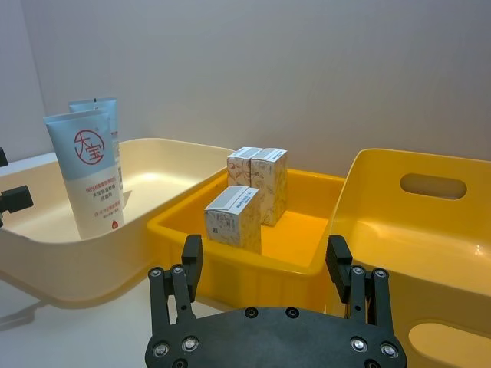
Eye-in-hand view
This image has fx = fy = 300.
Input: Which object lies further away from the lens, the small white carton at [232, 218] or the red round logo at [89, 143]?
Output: the red round logo
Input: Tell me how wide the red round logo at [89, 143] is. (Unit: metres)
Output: 0.033 m
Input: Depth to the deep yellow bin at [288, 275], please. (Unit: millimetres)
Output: 244 mm
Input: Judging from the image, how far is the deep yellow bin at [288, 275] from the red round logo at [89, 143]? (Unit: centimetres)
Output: 24.9 cm
